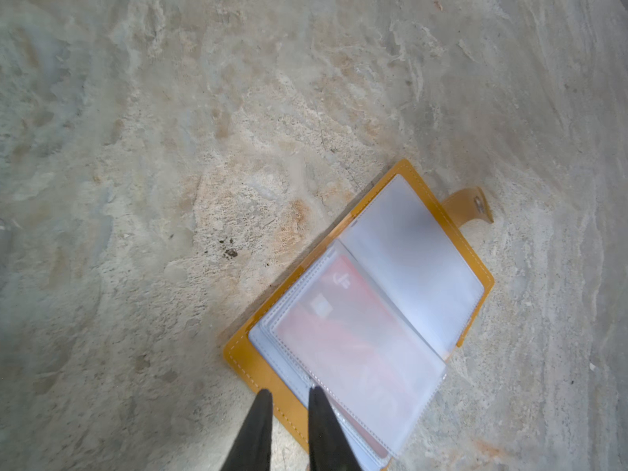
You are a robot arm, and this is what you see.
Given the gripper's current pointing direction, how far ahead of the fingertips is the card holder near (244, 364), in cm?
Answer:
2.8
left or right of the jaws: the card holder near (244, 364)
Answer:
left
